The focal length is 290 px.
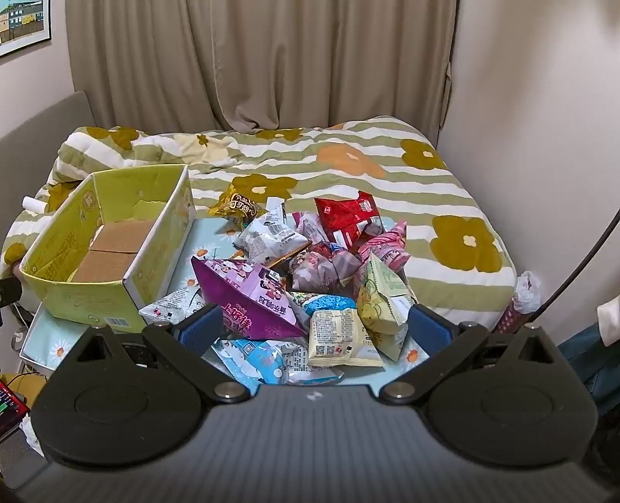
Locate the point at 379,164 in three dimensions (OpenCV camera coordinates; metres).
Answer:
(0.274, -0.320, 1.167)

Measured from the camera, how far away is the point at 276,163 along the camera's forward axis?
116.0cm

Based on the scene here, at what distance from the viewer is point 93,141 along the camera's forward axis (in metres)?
0.84

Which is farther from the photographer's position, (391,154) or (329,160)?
(391,154)

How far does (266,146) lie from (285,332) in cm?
110.6

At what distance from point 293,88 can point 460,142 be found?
916 millimetres

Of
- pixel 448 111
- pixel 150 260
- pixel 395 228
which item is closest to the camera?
pixel 150 260

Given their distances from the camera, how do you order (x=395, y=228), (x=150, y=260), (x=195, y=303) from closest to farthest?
(x=195, y=303)
(x=150, y=260)
(x=395, y=228)

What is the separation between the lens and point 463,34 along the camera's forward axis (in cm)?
106.0

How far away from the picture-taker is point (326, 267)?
1.368 ft

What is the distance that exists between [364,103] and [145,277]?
4.812ft

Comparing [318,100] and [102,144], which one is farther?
[318,100]

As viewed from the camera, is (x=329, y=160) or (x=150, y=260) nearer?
(x=150, y=260)

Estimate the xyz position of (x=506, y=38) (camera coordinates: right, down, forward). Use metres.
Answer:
(0.799, -0.840, 0.770)

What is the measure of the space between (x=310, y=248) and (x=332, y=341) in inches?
6.65

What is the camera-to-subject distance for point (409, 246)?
2.616 feet

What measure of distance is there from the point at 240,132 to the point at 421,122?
104.5cm

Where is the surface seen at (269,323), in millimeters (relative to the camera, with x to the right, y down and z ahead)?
(-49, 91, 307)

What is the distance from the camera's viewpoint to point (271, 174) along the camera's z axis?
109.7 centimetres

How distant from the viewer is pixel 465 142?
125.9 centimetres

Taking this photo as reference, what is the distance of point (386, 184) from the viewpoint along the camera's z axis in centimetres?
105.0

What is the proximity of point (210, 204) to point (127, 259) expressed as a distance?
0.49 metres

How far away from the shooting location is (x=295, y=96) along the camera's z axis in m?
1.40
